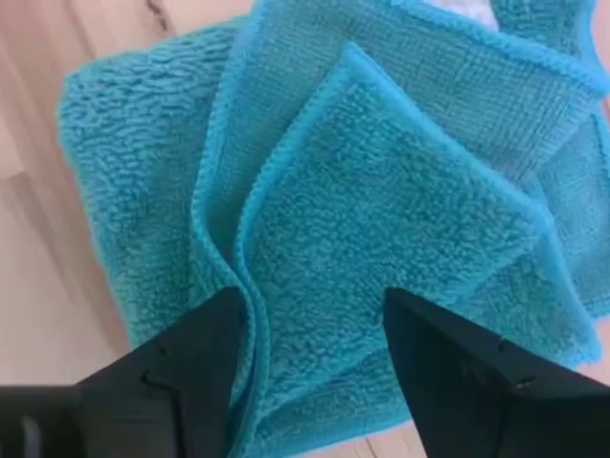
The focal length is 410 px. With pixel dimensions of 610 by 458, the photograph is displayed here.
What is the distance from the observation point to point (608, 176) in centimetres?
14.1

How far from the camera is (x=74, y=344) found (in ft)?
0.421

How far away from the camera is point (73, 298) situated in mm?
128

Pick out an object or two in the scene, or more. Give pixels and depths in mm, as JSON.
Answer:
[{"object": "teal towel", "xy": [375, 218], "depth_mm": 119}]

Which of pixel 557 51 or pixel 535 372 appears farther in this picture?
pixel 557 51

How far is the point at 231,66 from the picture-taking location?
111 millimetres

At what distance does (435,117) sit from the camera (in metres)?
0.123

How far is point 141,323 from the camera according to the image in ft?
0.368

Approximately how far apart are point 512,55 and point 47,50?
0.139m

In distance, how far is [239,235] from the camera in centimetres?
11.3

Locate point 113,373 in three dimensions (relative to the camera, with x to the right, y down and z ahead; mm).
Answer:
(-29, 22, 60)

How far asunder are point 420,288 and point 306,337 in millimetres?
35

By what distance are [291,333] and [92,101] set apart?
8.5cm

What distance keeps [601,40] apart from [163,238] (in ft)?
0.512

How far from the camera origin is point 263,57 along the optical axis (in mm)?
114

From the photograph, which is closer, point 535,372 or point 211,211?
point 535,372

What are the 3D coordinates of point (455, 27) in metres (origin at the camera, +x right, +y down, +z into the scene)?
(0.041, -0.056, 0.117)

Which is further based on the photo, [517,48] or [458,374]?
[517,48]
